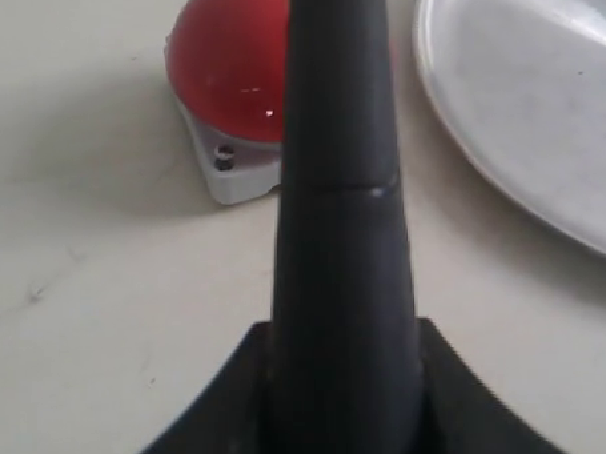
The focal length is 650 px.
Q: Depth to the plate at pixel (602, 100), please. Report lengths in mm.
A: 322 millimetres
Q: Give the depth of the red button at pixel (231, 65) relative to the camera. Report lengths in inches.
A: 10.0 inches
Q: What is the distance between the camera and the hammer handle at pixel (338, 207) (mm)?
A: 90 millimetres
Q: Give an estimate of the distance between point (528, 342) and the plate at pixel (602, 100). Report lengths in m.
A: 0.138 metres
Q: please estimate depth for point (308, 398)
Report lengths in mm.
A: 82 millimetres
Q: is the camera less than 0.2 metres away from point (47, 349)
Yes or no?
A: no
